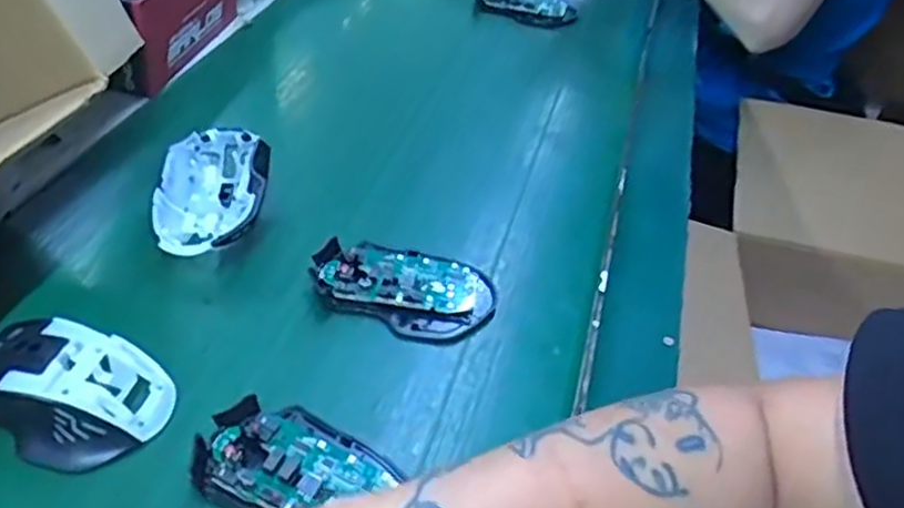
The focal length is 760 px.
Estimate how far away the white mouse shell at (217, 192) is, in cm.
52.4
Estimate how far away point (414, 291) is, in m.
0.48
